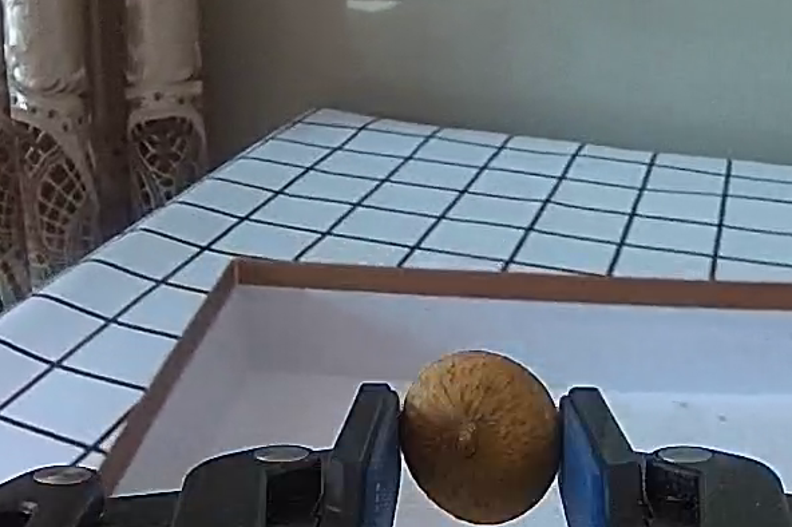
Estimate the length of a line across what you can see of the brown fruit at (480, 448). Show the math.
True size ≈ 2.5 cm
Edge pixels: (480, 351), (480, 524)
Size in the image = 524 − 351 = 173 px
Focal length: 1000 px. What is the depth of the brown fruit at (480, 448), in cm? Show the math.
Depth = focal length × true size / size in the image = 1000 × 2.5 / 173 = 14.5 cm
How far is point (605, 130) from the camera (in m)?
0.667
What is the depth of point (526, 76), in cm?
67.3
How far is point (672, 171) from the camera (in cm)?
59.5
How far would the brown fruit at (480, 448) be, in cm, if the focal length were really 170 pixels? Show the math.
Depth = focal length × true size / size in the image = 170 × 2.5 / 173 = 2.5 cm
